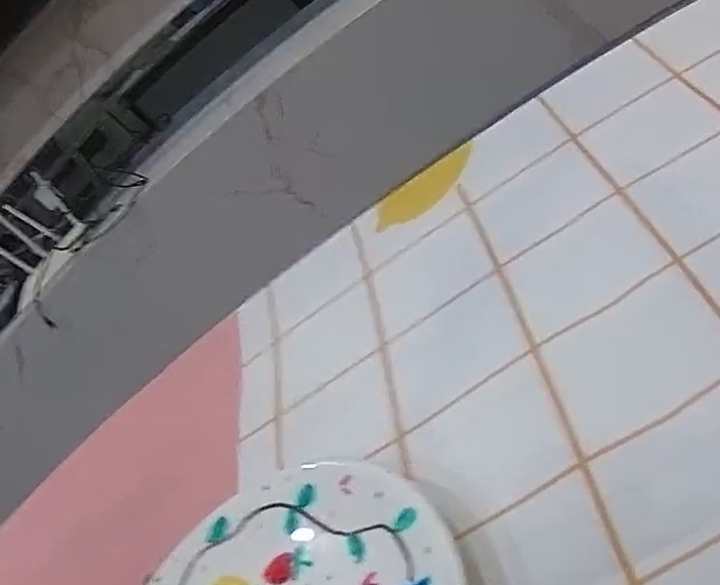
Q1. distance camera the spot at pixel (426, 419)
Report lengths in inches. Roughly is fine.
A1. about 9in

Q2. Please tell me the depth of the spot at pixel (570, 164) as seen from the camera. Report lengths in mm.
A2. about 273mm

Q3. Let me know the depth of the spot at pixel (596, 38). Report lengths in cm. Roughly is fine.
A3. about 127cm

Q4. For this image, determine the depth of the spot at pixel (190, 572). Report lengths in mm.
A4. about 227mm

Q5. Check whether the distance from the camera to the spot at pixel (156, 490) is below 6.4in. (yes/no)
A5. no

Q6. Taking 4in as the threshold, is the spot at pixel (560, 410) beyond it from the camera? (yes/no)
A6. yes

